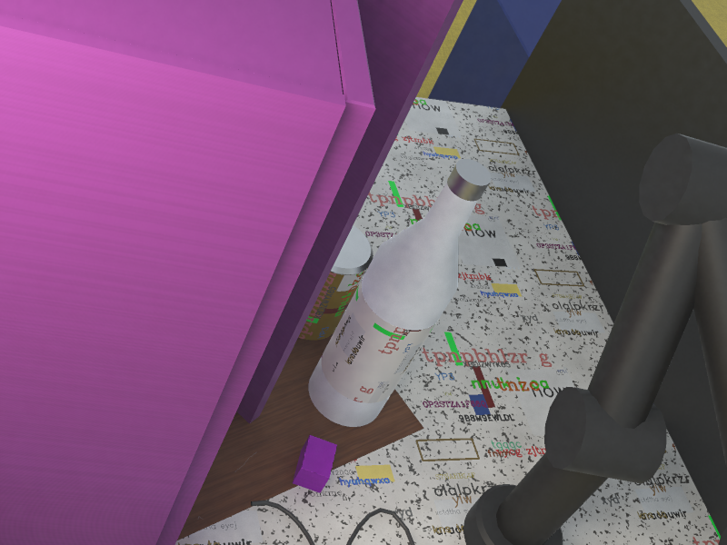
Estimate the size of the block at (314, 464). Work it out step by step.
Real span ≈ 4.4 cm
Endpoints: (307, 487), (323, 440)
Span in the image = √((323 - 307)² + (487 - 440)²) = 50 px
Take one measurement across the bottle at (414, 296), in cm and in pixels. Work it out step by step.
Real span ≈ 7.4 cm
Endpoints: (366, 271), (443, 312)
Span in the image = √((443 - 366)² + (312 - 271)²) = 87 px
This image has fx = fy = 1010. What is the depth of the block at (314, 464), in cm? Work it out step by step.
Depth = focal length × real span / span in the image = 1010 × 4.4 / 50 = 88.9 cm
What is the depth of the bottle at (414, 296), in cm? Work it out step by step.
Depth = focal length × real span / span in the image = 1010 × 7.4 / 87 = 85.9 cm
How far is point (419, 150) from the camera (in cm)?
130.5
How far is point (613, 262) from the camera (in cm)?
121.2
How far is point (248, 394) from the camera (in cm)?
90.3
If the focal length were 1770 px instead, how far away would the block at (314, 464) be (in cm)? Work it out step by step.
Depth = focal length × real span / span in the image = 1770 × 4.4 / 50 = 155.8 cm
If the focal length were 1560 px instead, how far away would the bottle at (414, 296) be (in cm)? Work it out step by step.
Depth = focal length × real span / span in the image = 1560 × 7.4 / 87 = 132.7 cm
